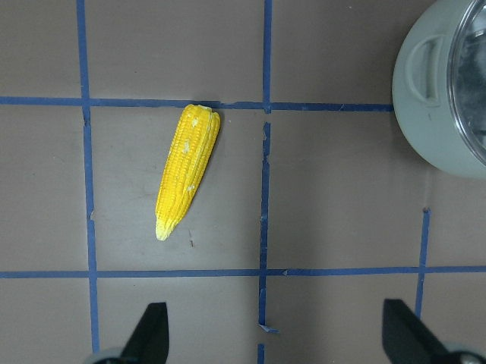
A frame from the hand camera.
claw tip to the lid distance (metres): 0.360
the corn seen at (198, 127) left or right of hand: left
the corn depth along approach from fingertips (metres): 0.289
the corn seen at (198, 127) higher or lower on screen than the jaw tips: higher
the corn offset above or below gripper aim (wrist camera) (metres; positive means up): +0.098
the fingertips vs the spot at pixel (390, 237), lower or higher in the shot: lower
